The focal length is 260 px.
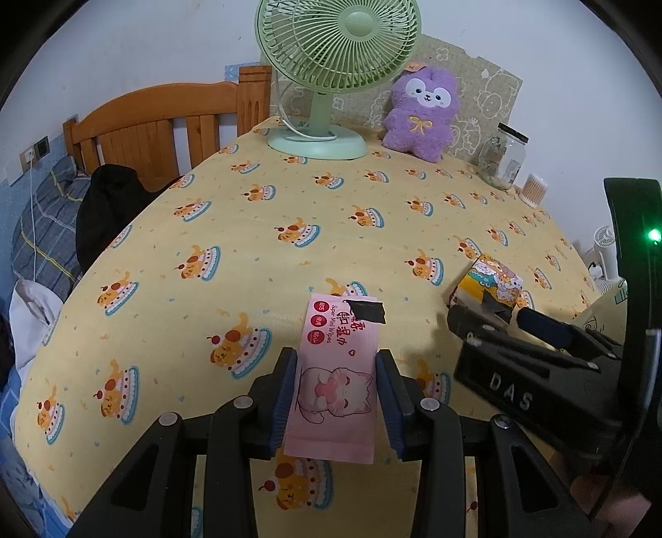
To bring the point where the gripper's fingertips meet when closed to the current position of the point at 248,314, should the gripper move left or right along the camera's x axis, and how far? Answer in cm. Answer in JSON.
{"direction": "left", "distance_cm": 5.5}

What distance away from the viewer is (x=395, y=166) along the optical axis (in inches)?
14.56

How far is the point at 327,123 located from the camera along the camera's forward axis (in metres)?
0.361

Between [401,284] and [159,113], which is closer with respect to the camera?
[401,284]

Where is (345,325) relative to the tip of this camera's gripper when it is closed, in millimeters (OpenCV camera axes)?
(7, -16, 3)

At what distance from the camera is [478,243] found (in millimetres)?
260

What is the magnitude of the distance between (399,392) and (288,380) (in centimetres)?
4.4

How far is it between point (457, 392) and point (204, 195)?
0.977 feet

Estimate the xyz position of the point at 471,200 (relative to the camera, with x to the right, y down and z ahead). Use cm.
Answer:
(21.9, -14.2, 34.5)

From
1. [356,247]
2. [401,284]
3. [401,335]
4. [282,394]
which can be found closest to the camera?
[282,394]

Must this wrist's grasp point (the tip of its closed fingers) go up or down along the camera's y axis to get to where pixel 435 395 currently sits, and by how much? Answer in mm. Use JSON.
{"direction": "down", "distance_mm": 31}

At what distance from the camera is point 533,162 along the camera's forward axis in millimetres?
446

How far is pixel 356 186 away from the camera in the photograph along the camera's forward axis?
0.296 m

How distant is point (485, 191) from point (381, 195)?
0.848 feet

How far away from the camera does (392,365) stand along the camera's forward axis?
10.5 centimetres

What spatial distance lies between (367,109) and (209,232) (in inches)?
18.80

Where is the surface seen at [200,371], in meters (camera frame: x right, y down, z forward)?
(-0.076, 0.047, 0.127)

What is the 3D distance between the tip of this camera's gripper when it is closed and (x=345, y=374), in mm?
17

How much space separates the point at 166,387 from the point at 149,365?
0.019 meters

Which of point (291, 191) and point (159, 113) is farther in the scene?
point (159, 113)

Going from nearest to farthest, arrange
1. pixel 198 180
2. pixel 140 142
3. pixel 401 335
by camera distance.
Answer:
1. pixel 401 335
2. pixel 198 180
3. pixel 140 142

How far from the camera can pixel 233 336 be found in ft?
0.479

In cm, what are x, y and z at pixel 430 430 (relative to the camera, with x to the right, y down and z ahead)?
(3.0, 4.3, 6.6)

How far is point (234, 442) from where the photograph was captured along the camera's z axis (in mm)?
57

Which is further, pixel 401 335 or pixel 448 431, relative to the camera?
pixel 401 335

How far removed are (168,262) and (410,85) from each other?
499mm

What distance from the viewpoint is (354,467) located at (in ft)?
0.351
